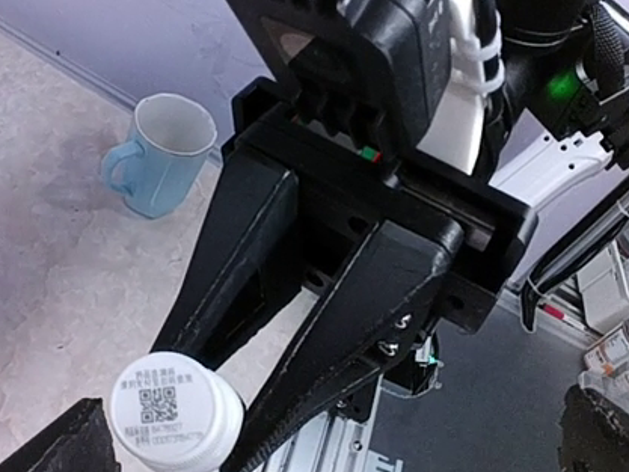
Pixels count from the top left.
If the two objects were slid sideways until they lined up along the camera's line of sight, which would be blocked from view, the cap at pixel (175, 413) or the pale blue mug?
The pale blue mug
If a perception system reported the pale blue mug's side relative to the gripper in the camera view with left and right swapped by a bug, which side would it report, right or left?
Right
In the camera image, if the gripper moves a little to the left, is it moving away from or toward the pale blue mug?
Toward
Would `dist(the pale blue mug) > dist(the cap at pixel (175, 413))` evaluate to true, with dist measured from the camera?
Yes
